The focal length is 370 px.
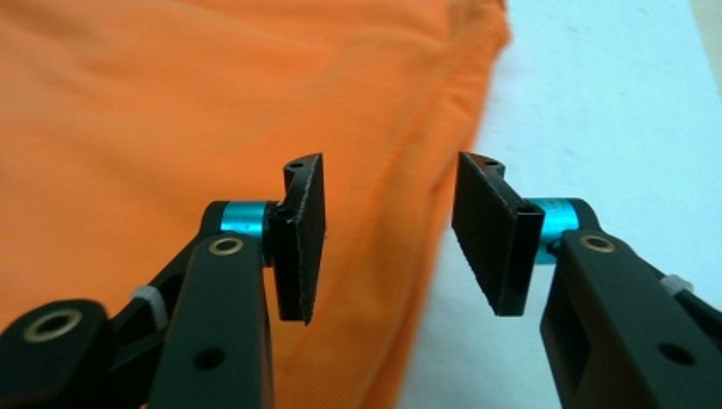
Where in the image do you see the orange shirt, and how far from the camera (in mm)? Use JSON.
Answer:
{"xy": [172, 111], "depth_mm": 192}

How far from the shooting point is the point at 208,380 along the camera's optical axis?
46 millimetres

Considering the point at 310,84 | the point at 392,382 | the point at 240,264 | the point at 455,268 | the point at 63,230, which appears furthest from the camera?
the point at 310,84

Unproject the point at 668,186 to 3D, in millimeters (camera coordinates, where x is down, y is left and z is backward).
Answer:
(-7, -119, -142)

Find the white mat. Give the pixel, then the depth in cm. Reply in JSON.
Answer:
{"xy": [615, 94], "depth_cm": 17.4}

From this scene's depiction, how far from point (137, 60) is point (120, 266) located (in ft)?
0.458

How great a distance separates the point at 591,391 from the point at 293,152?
13.9cm

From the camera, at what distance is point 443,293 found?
0.412 feet

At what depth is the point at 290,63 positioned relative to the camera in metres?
0.202

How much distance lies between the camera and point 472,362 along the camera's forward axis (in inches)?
4.43

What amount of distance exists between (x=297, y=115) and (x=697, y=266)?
168 millimetres

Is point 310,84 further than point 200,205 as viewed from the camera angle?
Yes

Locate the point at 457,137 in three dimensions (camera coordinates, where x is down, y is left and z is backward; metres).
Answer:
(-0.028, -0.041, -0.157)

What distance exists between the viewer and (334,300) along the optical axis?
125 mm

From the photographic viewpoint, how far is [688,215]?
134mm

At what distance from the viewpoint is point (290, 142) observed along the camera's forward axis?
17.1 cm

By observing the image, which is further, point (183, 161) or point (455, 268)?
point (183, 161)

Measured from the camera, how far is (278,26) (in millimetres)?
223

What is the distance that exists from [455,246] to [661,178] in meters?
0.088
